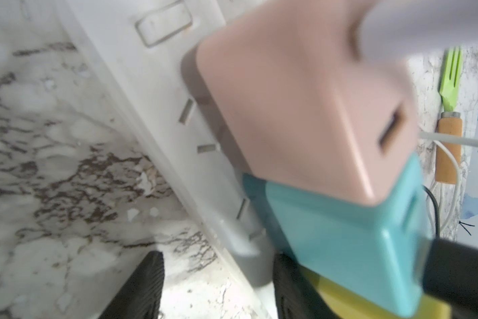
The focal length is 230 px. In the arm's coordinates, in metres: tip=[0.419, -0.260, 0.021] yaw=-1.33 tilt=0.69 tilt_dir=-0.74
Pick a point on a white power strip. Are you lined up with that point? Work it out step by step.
White power strip: pixel (134, 15)
Where the gripper would land, going straight down: (203, 248)
Offset right in the picture ~ -0.028 m
Offset up in the picture ~ 0.089 m
Picture right, in the arm's axes = (cos(yaw), sin(yaw)) = (cos(-1.33), sin(-1.33)) = (0.238, -0.971)
Picture up, in the arm's axes = (-sin(yaw), cos(yaw)) = (0.971, 0.238)
Move = offset right * picture right + offset up * picture up = -0.028 * (0.238, -0.971) + 0.089 * (0.971, 0.238) = (0.080, 0.048) m
Target = tip + move = (0.419, -0.260) + (0.080, 0.048) = (0.499, -0.212) m
Distance to move = sqrt(0.080**2 + 0.048**2) = 0.093 m
Lined up (within 0.02 m)? 0.093 >= 0.02, so no
